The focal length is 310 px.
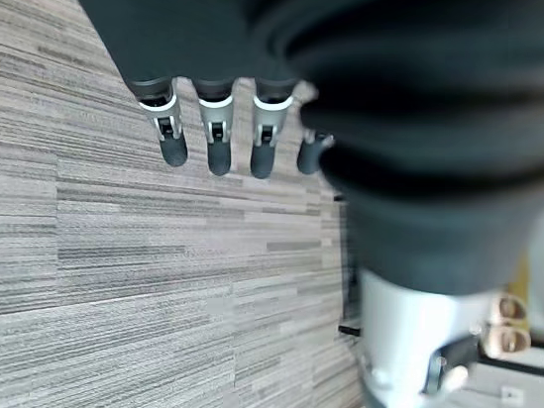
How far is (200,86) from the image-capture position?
0.115 m

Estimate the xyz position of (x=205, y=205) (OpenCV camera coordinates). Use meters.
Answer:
(-0.167, 0.005, 0.766)

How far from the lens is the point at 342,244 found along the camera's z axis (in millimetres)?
1259

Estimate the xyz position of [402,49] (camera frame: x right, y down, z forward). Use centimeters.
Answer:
(2.0, -2.3, 4.9)

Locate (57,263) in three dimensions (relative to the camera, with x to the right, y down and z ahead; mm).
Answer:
(-374, 105, 521)

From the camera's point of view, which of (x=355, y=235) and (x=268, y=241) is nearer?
(x=355, y=235)

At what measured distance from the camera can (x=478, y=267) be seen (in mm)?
70

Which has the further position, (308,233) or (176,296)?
(308,233)

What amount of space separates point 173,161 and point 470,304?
140 millimetres

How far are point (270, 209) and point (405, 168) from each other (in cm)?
88.1

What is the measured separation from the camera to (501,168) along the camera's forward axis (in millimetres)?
57

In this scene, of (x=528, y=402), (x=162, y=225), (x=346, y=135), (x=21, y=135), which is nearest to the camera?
(x=346, y=135)

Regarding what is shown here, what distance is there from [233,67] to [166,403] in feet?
2.571

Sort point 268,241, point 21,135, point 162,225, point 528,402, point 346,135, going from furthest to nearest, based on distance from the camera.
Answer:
point 528,402 → point 268,241 → point 162,225 → point 21,135 → point 346,135

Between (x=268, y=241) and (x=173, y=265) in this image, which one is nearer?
(x=173, y=265)

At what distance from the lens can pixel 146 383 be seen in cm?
62.4

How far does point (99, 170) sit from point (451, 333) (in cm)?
63.1

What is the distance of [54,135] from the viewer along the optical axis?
0.529m

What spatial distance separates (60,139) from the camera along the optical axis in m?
0.536

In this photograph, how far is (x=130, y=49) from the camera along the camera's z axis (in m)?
0.075

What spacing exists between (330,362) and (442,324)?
1203mm

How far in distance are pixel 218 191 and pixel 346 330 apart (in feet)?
2.601

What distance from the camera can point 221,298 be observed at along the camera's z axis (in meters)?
0.785
